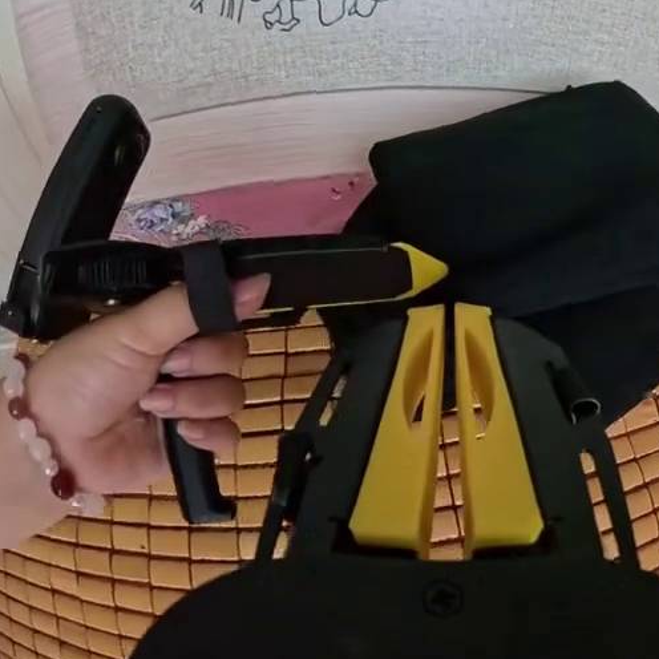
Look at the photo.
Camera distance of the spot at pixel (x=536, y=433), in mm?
Roughly 67 mm
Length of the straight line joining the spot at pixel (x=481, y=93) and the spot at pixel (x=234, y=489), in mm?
Roughly 470 mm
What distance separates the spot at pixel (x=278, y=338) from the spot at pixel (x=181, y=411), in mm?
Roughly 180 mm
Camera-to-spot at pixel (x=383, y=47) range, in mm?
Roughly 323 mm
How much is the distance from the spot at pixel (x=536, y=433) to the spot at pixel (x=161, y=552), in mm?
Roughly 310 mm
